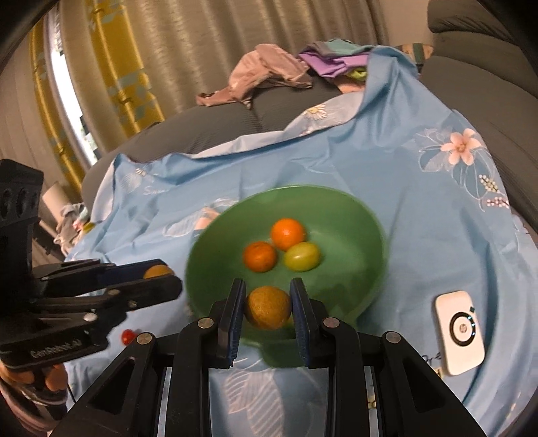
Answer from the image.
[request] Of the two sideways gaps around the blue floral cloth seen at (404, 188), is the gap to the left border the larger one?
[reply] yes
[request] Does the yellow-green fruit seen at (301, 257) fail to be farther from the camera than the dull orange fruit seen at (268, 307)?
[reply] no
